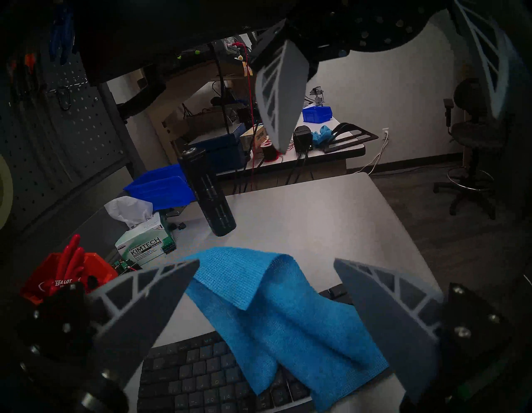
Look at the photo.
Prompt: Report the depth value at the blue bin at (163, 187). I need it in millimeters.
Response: The blue bin at (163, 187) sits about 460mm away.

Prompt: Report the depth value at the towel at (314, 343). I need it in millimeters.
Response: The towel at (314, 343) sits about 181mm away.

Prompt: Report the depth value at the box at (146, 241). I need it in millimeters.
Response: The box at (146, 241) sits about 449mm away.

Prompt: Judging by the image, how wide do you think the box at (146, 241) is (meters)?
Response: Something like 0.088m.

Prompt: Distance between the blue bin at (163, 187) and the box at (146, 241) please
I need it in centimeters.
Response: roughly 13.3cm

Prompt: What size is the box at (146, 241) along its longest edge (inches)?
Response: close to 4.9in

